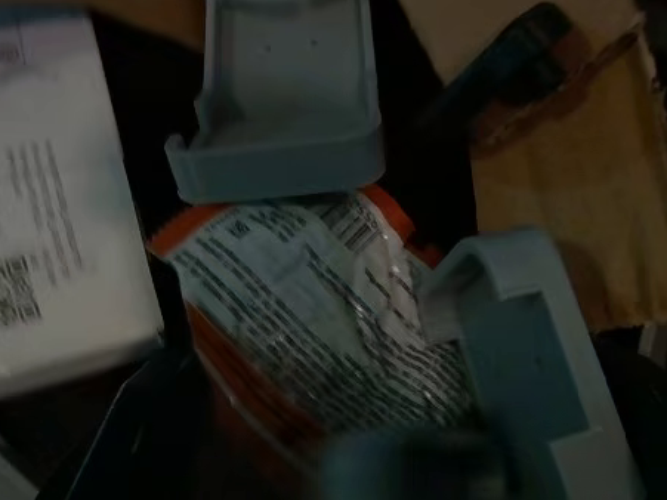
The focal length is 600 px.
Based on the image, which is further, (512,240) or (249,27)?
(249,27)

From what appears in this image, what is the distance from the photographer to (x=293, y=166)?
0.106 m

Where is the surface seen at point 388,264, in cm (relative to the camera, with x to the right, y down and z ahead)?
(1.0, 0.3, 10.6)

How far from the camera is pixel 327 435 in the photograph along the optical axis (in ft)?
0.307

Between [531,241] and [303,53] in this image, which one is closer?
[531,241]

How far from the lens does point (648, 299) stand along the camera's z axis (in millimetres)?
110

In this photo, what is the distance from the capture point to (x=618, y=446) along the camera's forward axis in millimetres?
73

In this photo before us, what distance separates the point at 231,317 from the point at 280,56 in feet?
0.178

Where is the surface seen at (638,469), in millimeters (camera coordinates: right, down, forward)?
(39, 28, 74)

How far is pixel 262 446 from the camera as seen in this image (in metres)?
0.095

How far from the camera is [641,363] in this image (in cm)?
8.2

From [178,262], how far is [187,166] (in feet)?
0.056

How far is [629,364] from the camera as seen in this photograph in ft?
0.268

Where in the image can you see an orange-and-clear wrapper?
(296, 293)

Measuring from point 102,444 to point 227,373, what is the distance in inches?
0.99

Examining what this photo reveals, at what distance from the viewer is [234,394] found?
0.316 ft
